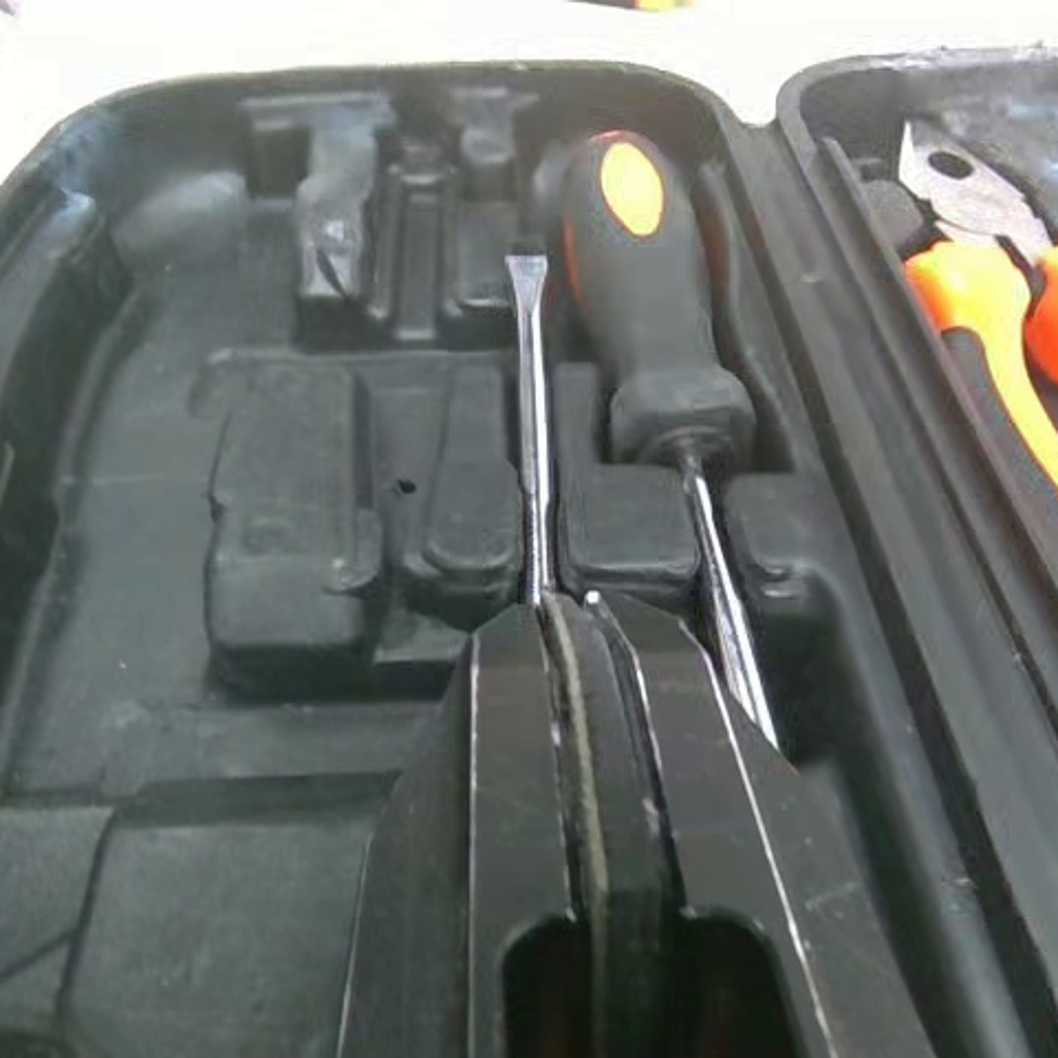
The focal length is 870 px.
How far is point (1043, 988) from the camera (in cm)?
8.3
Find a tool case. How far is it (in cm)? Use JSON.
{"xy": [212, 759], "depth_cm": 11.5}
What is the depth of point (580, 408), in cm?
14.4
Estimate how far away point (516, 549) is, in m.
0.124
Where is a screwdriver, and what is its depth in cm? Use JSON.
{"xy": [633, 252], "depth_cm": 15.8}
